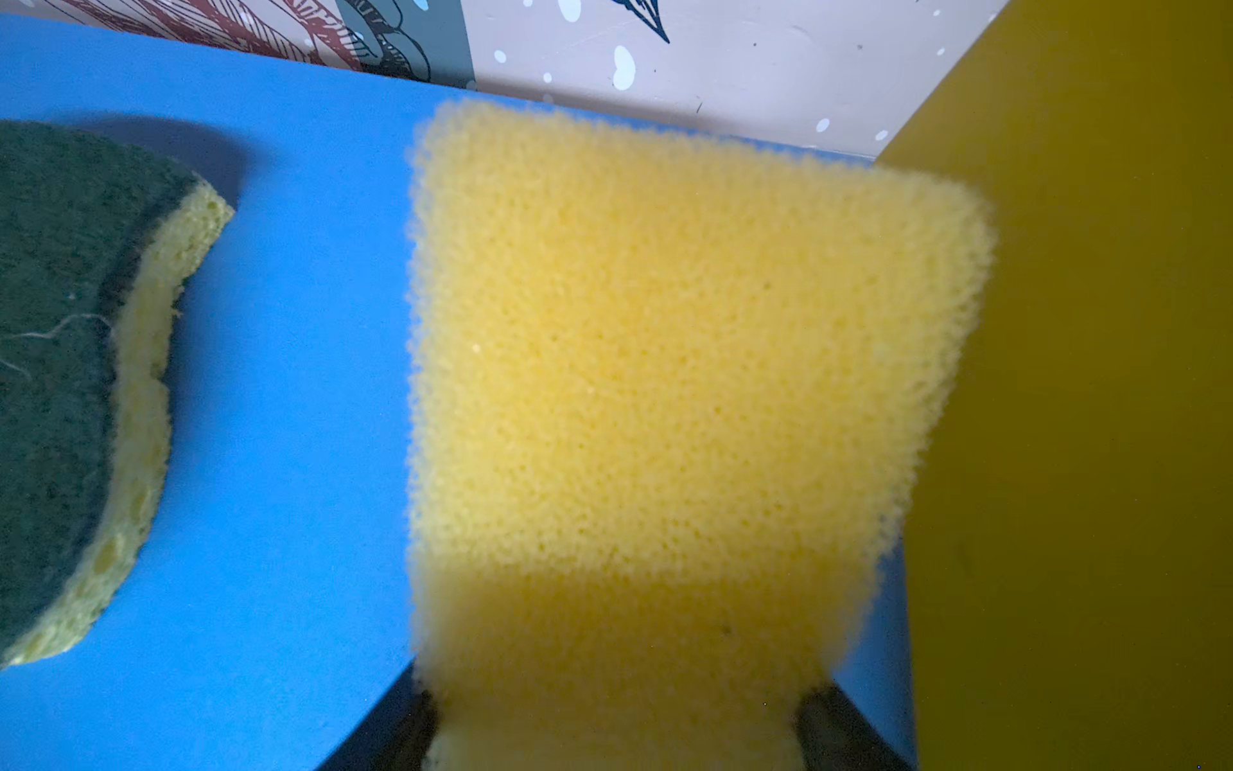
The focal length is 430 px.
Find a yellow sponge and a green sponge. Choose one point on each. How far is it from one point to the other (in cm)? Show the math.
Yellow sponge: pixel (601, 255), depth ≈ 5.2 cm
Green sponge: pixel (113, 220), depth ≈ 10.2 cm
Offset across the image ≈ 11.8 cm
Depth offset = 10.2 − 5.2 = 5.0 cm
Distance = √(offset across the image² + depth offset²) = √(11.8² + 5.0²) = 12.8 cm
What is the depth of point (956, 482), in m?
0.106
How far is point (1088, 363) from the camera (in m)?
0.080
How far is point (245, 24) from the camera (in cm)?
31.3
